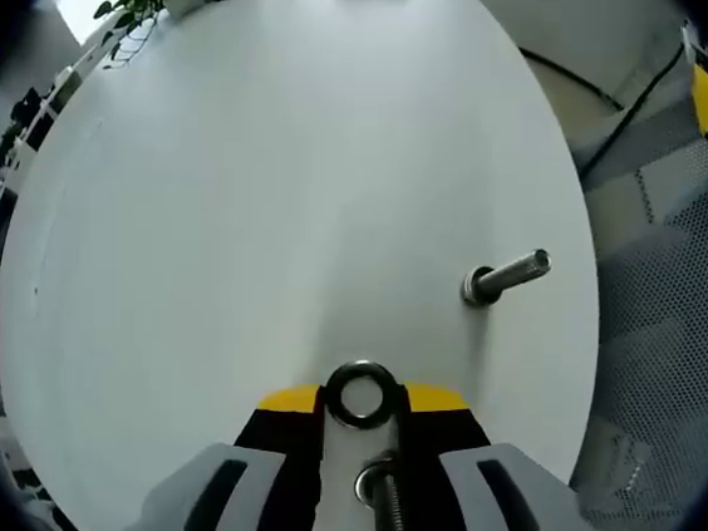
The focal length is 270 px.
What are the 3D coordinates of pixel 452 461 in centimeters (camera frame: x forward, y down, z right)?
(5.7, 5.6, 2.8)

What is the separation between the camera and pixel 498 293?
11.8 centimetres

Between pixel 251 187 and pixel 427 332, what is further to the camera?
pixel 251 187

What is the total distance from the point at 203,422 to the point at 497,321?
0.611 ft

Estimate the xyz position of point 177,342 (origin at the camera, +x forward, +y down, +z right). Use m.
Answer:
(0.136, 0.048, -0.112)

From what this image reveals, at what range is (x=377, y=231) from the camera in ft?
0.487

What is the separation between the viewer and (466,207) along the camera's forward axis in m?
0.150

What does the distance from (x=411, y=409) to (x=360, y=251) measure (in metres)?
0.088

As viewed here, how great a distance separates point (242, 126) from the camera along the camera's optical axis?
176mm

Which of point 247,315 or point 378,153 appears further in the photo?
point 378,153

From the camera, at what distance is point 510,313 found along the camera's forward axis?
134 millimetres

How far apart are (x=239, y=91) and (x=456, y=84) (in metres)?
0.196

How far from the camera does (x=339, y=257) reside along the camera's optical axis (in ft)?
0.478

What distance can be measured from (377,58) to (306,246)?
0.641 feet

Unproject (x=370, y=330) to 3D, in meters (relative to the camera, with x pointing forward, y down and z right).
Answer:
(0.135, 0.034, 0.009)

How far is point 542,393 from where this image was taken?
0.393ft

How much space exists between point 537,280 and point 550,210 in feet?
0.184

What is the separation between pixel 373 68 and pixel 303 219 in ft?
0.523

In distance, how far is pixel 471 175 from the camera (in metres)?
0.156

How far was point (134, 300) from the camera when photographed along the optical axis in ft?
0.473

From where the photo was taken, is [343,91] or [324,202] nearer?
[324,202]
